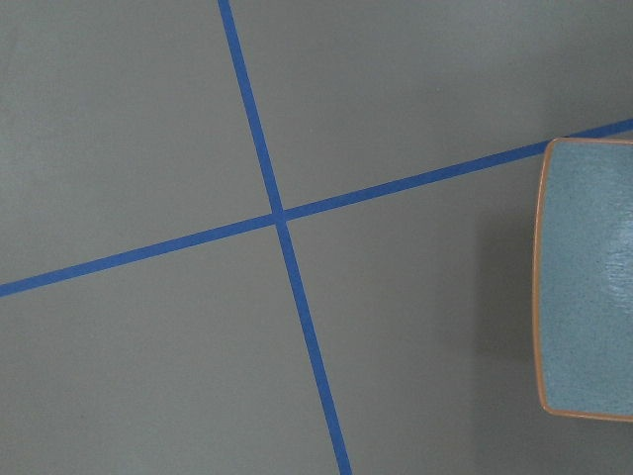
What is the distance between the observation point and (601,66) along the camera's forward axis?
41.7cm

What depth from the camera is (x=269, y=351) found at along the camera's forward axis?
15.76 inches

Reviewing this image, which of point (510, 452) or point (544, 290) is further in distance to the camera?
point (510, 452)

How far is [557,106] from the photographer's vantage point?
1.360ft

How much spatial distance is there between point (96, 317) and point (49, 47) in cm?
25.1

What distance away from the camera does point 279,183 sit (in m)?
0.41

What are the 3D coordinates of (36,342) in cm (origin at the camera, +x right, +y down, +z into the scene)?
(-24.6, 9.1, 40.1)

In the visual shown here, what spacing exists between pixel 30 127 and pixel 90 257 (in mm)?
133

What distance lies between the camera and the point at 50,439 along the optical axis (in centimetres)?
39.5

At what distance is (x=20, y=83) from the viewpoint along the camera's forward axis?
418 mm

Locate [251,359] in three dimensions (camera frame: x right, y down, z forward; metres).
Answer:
(-0.056, 0.105, 0.400)

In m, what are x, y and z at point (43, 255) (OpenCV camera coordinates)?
(-0.243, 0.015, 0.407)

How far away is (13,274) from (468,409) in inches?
16.41

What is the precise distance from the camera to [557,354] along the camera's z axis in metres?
0.35

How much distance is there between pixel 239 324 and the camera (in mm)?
402

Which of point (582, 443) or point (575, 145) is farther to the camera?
point (582, 443)

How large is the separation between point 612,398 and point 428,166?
23.1 centimetres

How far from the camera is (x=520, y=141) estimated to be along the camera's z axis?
16.24 inches

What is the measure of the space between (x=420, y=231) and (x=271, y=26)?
9.11 inches

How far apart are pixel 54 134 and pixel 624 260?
1.614 ft

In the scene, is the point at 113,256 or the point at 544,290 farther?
the point at 113,256
